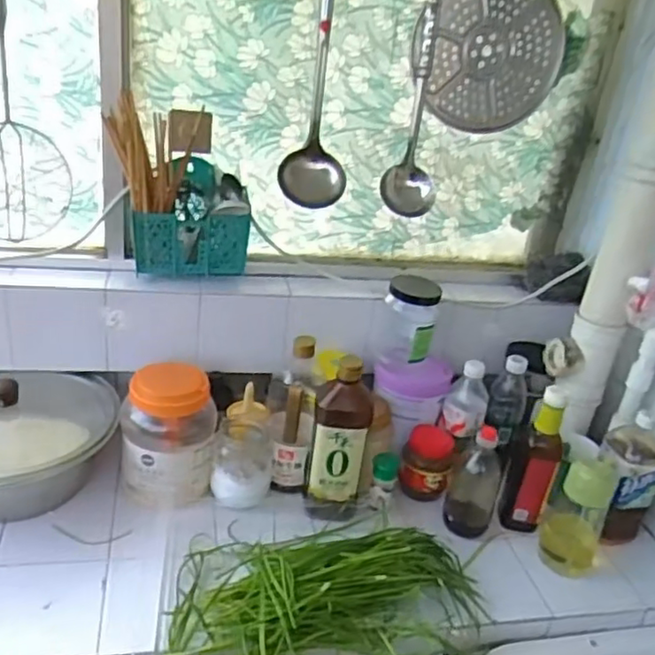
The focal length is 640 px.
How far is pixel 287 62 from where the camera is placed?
1008 millimetres

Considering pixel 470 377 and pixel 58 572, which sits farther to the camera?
pixel 470 377

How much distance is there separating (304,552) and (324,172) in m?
0.580

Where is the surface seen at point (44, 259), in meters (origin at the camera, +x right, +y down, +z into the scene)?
(-0.452, -0.108, 1.009)

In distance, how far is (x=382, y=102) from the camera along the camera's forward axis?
1072 millimetres

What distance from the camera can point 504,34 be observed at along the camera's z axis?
105.5 cm

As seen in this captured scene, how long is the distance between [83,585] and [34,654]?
0.343ft

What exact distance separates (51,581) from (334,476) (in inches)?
16.30

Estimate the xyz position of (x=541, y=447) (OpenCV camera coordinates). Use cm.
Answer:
(32.3, 18.2, 98.0)

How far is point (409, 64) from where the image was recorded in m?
1.050

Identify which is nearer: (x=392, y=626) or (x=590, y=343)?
(x=392, y=626)

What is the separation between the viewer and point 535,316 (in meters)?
1.161

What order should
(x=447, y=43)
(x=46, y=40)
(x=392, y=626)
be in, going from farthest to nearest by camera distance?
(x=447, y=43)
(x=46, y=40)
(x=392, y=626)

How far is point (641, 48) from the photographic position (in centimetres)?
111.8

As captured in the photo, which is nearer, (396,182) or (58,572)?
(58,572)

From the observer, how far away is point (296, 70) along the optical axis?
1.016m

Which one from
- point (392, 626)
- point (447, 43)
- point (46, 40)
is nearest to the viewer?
point (392, 626)

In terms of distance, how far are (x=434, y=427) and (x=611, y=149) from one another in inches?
23.64

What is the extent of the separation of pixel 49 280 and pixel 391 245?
1.964ft

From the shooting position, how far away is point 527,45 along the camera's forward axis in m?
1.066

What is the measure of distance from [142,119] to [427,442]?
680 millimetres

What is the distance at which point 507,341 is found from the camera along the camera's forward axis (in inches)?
46.99

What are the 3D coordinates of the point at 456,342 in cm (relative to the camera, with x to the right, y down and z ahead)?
(24.2, 2.8, 121.7)
